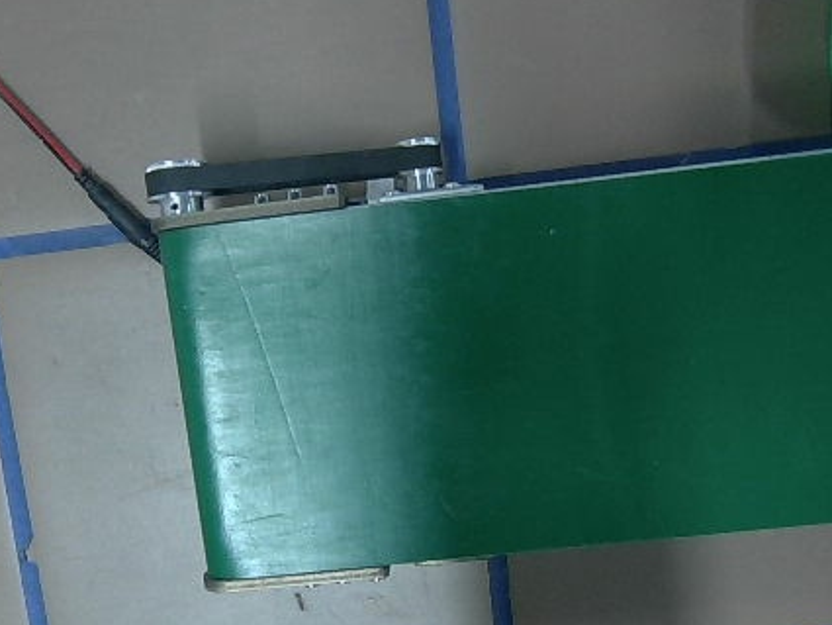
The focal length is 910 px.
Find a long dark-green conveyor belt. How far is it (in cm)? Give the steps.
Location: (727, 347)
Edges: (574, 182), (617, 538)
Size in pixels = √((617 − 574)² + (538 − 182)²) = 359 px
Actual size ≈ 14.6 cm
Distance from the camera = focal length × actual size / size in pixels = 910 × 14.6 / 359 = 37.0 cm
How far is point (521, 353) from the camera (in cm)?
36.8
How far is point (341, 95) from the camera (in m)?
0.426
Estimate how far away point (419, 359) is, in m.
0.371
